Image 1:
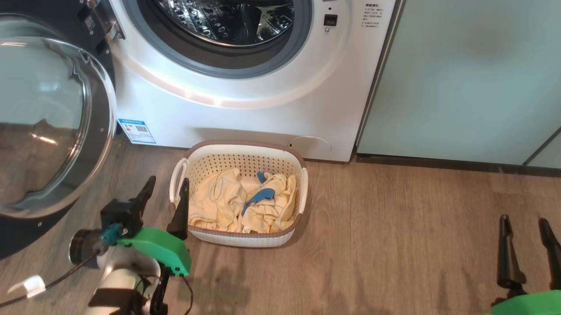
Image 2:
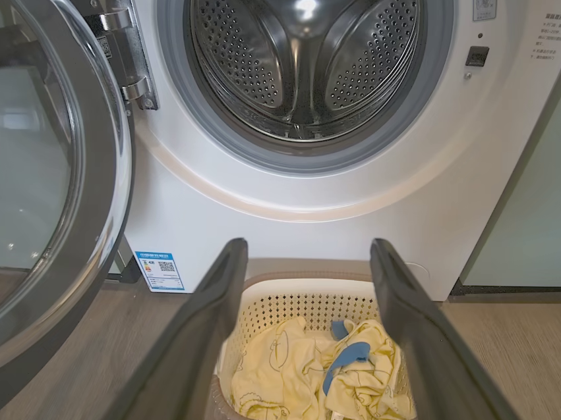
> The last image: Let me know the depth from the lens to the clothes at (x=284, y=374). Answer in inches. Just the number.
19.0
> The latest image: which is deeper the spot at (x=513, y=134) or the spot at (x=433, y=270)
spot at (x=433, y=270)
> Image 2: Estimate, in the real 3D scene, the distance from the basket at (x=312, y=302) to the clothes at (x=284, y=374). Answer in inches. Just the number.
5.1
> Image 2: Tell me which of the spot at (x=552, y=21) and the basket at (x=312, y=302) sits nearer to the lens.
spot at (x=552, y=21)
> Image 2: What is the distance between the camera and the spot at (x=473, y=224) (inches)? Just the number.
19.4
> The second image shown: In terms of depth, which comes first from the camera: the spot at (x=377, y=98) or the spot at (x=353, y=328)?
spot at (x=377, y=98)
